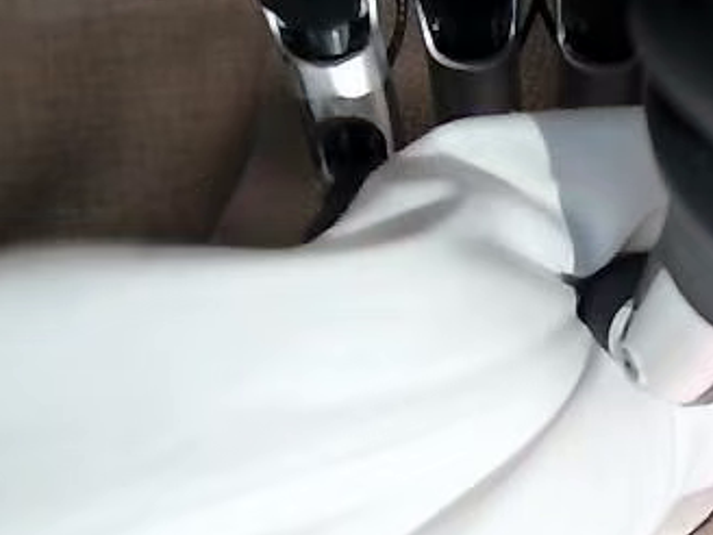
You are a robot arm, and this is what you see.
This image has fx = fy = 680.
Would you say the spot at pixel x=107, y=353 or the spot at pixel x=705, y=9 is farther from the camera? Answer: The farther one is the spot at pixel x=107, y=353.
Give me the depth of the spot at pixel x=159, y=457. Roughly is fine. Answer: About 12 centimetres.
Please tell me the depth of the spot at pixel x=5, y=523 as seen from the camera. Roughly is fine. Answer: That's 12 centimetres.
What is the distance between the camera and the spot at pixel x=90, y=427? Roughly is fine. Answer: Depth: 12 centimetres.
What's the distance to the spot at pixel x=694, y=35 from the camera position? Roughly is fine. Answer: Estimated at 7 centimetres.
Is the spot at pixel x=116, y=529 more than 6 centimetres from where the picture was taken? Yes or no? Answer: Yes.
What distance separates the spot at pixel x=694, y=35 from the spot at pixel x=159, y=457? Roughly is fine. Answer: It comes to 10 centimetres.
